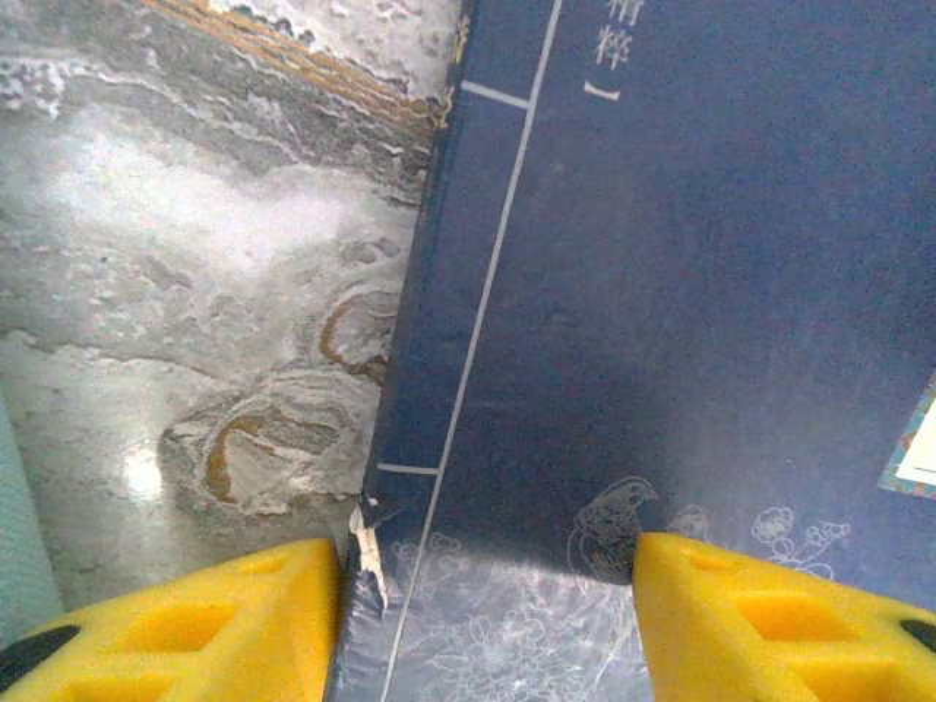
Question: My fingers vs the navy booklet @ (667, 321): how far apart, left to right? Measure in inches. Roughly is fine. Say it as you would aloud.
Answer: one inch to the right

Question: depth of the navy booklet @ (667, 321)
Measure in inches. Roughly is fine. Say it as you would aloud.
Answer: three inches

